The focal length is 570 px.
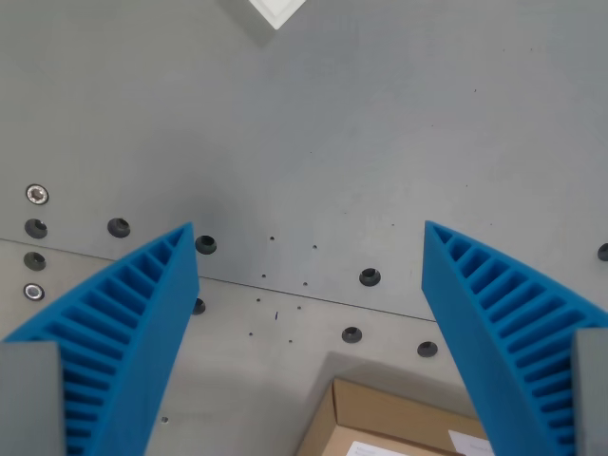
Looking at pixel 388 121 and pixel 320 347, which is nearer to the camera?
pixel 388 121

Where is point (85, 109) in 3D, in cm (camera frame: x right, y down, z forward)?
(-16.3, -9.1, 42.3)

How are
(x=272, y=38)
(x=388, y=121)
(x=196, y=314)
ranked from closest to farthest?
(x=272, y=38), (x=388, y=121), (x=196, y=314)

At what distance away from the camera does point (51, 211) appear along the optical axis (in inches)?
18.03

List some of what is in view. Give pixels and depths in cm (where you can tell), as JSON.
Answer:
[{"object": "brown cardboard box", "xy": [389, 423], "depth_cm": 50.0}, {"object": "grey metal plate", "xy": [380, 142], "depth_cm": 43.7}, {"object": "white socket", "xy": [276, 10]}]

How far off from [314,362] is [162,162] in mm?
225

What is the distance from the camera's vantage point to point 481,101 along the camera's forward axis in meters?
0.423

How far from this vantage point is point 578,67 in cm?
41.3

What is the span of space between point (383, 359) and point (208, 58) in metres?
0.300

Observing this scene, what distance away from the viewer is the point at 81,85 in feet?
1.364

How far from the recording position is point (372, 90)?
1.375ft

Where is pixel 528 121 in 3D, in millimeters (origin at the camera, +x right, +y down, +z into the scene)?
(164, -84, 430)

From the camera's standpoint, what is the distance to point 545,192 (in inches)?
17.91

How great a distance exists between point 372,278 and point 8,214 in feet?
0.981

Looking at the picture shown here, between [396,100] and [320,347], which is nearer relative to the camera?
[396,100]

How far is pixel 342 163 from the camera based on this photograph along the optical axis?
0.444m

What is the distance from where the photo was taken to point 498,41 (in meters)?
0.405
